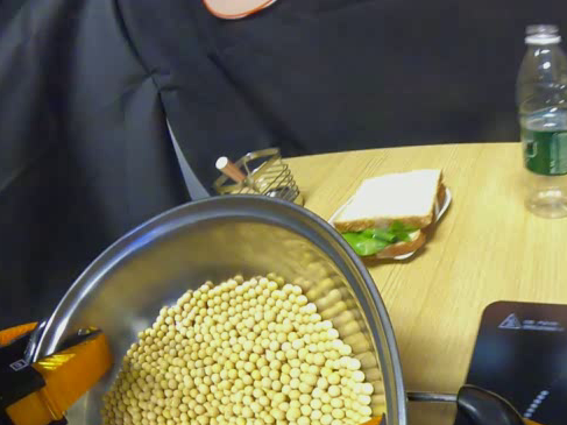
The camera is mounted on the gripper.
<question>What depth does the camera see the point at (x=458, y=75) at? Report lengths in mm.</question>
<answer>The point at (x=458, y=75) sits about 495 mm away.</answer>
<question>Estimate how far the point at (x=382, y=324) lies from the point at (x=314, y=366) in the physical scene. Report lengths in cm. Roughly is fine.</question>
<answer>Estimated: 9 cm.</answer>
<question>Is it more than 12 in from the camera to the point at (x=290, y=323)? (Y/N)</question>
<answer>N.</answer>
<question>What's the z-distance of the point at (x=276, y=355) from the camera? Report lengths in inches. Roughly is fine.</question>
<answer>Depth: 8 in.</answer>
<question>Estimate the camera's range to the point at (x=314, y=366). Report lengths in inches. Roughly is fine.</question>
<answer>Close to 7 in.</answer>
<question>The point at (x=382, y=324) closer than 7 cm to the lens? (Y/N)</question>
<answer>N.</answer>
